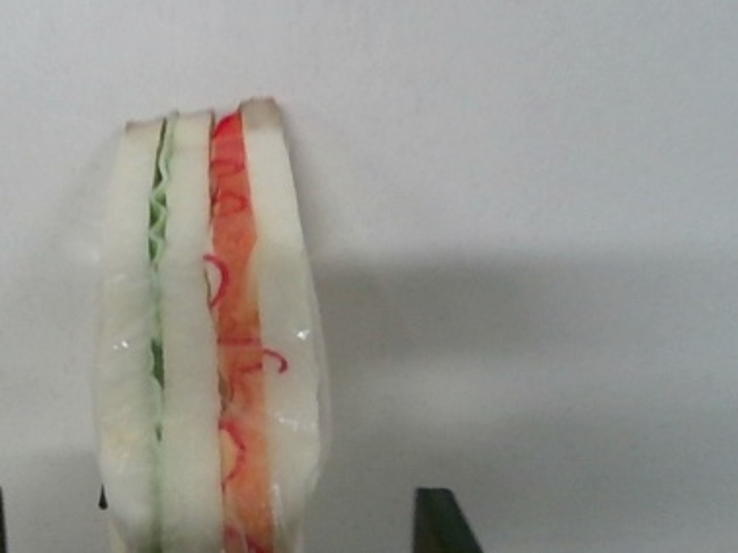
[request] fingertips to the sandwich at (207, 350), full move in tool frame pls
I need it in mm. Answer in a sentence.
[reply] It's 2 millimetres to the left, 32 millimetres up and 7 millimetres forward in the gripper's frame.
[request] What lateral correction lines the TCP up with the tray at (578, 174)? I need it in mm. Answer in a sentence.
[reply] Taken left-right from the claw, the tray at (578, 174) is located 106 millimetres to the right.
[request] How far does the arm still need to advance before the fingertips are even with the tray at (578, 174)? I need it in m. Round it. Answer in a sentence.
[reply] In the gripper's forward direction, the gap from the tips to the tray at (578, 174) measures 0.08 metres.
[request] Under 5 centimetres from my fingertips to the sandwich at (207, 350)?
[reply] Yes.
